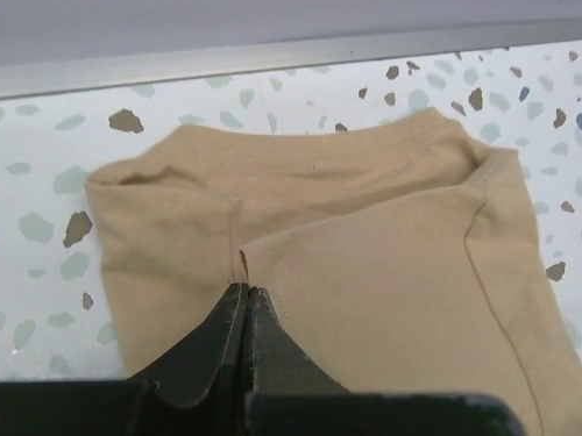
(1) Give an estimate of the distance between the surface at 430,138 and the surface at 12,131. (in mm) Number only.
Solution: 255
(2) The surface at 12,131 or the surface at 326,72: which one is farther away from the camera?
Solution: surface at 326,72
(3) Which is farther out, the surface at 430,138 or the surface at 13,224?
Solution: surface at 430,138
(4) Using depth, how far is the surface at 13,224 from the surface at 565,285, in mm? Number only.
Solution: 337
